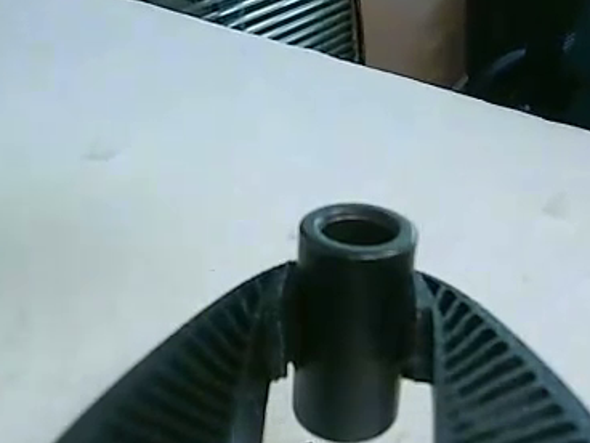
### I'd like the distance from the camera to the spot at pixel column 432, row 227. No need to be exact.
Approx. 36 cm

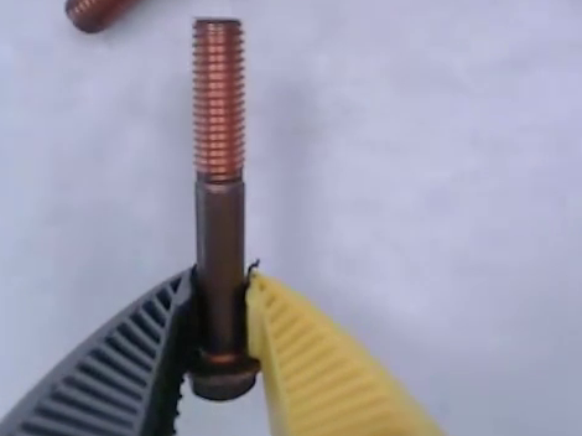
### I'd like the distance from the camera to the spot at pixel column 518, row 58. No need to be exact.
Approx. 13 cm

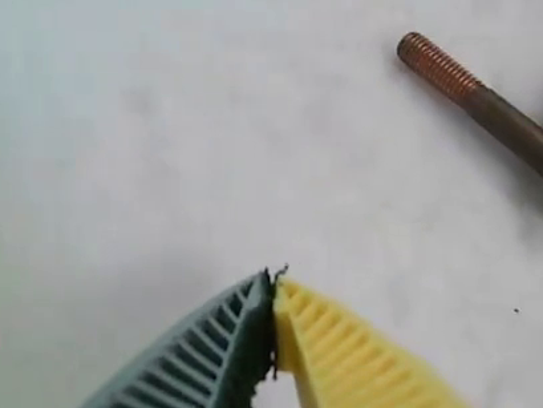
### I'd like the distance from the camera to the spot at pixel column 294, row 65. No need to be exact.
Approx. 19 cm

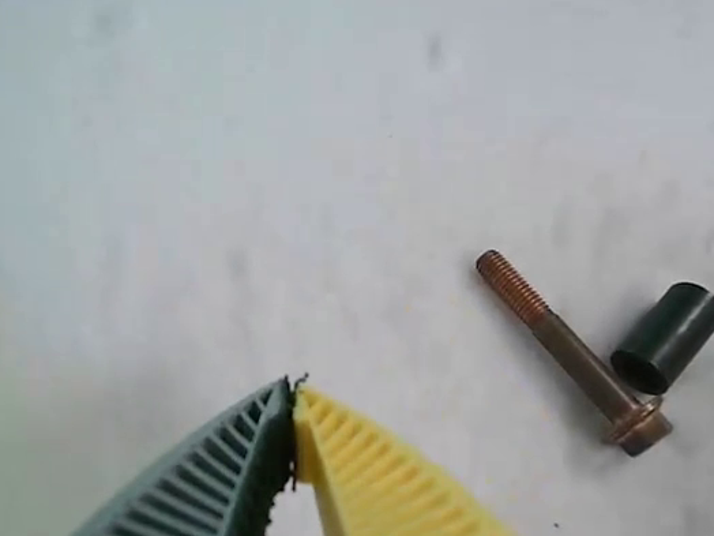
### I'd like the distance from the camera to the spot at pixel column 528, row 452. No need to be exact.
Approx. 18 cm

